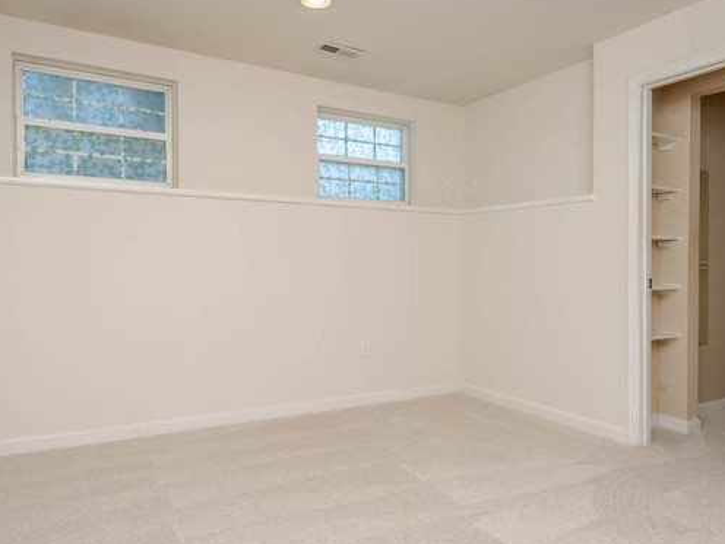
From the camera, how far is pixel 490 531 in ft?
7.27

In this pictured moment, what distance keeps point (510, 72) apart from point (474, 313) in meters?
1.91

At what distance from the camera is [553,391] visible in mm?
3938

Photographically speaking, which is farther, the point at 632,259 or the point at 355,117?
the point at 355,117

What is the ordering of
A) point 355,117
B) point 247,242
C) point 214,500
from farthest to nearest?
1. point 355,117
2. point 247,242
3. point 214,500

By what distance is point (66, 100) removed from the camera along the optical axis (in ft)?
11.6

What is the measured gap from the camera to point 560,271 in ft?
12.7

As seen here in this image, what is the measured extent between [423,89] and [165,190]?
7.29 feet

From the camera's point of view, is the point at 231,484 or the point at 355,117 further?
the point at 355,117

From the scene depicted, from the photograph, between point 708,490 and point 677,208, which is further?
point 677,208

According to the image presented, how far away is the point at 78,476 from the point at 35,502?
0.33 m

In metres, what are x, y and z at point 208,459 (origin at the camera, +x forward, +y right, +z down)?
(3.09, -0.85, 1.03)

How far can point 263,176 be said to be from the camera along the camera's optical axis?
13.4 feet

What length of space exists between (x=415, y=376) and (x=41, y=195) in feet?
9.72

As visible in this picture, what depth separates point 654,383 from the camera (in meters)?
3.79

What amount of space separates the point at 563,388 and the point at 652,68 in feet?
6.89

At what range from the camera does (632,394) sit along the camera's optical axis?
338cm

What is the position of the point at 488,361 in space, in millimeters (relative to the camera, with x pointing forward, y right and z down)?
(4527, 1026, 729)

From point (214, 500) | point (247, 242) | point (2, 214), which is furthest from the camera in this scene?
point (247, 242)

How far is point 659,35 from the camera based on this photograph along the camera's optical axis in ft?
10.5

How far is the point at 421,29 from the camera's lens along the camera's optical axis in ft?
11.3

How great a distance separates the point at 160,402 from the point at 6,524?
4.39 ft

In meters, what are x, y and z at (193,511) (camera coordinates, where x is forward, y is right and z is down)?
(2.43, -0.73, 1.04)
